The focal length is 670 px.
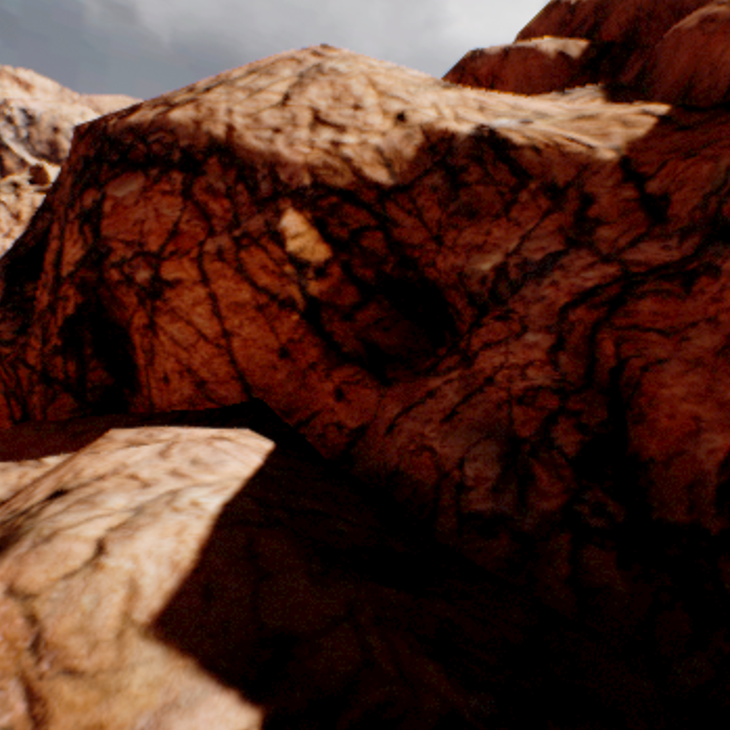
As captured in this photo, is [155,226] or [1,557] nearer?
[1,557]

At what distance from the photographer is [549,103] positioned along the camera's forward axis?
43.9 ft

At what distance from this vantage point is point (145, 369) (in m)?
11.6

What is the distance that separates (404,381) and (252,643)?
5.22 metres

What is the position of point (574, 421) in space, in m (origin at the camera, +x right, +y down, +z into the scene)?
(2.60, 0.70, 8.04)

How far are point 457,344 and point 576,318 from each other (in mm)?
1815

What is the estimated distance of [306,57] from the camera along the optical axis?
12878 mm

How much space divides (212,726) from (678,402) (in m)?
5.61

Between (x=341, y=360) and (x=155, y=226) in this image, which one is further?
(x=155, y=226)

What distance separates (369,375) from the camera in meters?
10.1

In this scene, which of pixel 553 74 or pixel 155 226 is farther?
pixel 553 74

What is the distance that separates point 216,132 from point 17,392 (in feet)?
21.3

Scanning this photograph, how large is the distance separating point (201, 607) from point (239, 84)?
970 centimetres

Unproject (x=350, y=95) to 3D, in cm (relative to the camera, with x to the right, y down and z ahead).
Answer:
(-20, -456, 1163)

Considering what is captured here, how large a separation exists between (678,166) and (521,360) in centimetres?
326

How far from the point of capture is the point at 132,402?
11.9 meters

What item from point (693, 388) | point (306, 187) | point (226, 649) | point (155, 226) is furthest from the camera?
point (155, 226)

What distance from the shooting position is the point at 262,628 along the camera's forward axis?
5.33 metres

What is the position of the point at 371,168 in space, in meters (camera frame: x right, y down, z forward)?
(0.14, -3.00, 10.42)

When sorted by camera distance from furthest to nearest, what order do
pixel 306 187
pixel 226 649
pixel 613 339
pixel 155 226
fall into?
pixel 155 226, pixel 306 187, pixel 613 339, pixel 226 649

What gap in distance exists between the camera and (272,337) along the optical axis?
1045cm

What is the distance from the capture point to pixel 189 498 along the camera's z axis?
712 centimetres

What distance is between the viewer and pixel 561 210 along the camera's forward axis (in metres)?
9.21
